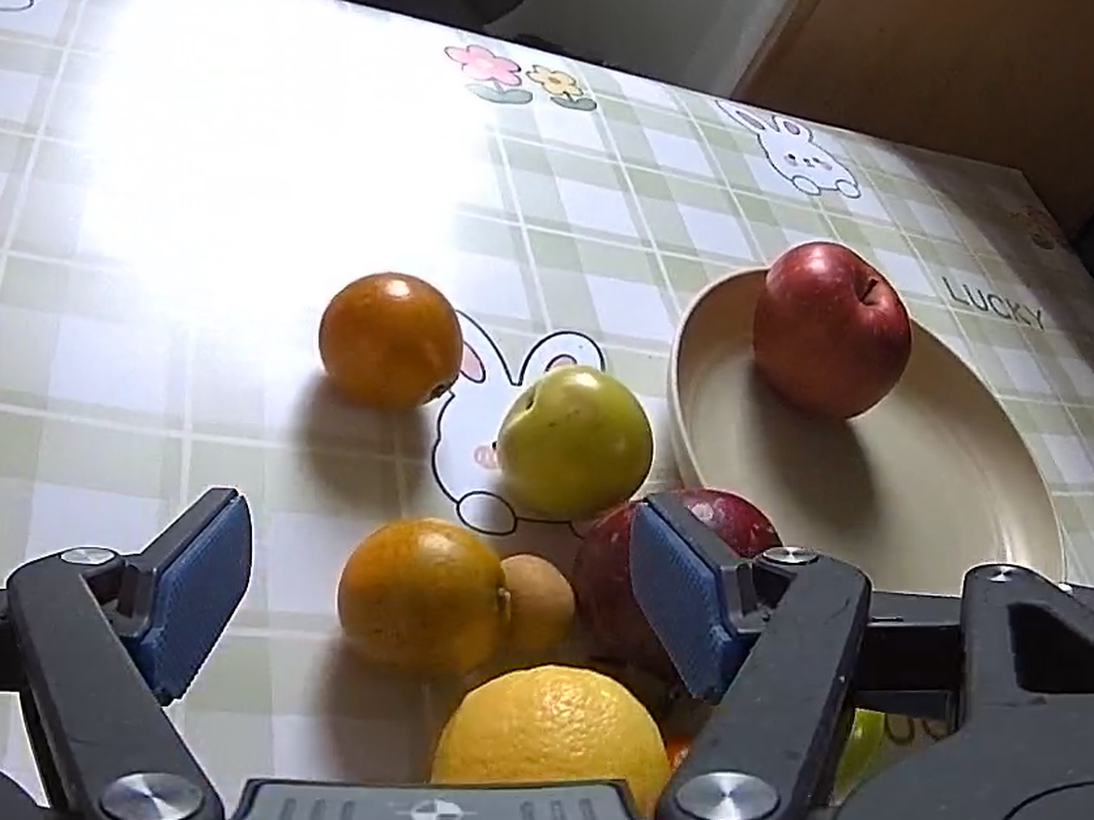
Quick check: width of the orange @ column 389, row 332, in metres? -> 0.042 metres
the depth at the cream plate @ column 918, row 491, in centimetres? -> 35.4 centimetres
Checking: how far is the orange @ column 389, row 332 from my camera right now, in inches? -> 11.0 inches
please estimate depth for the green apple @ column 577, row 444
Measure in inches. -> 10.7 inches
